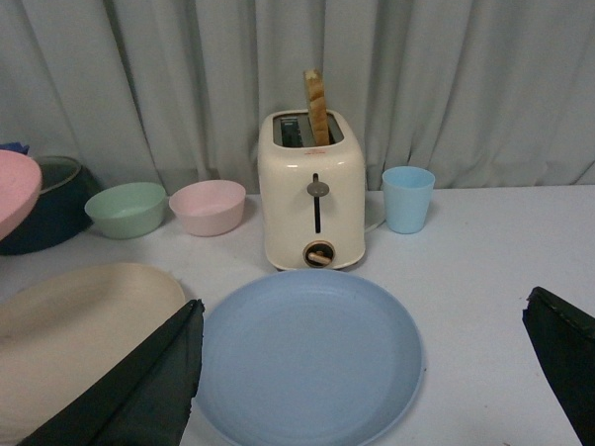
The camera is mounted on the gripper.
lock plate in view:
N
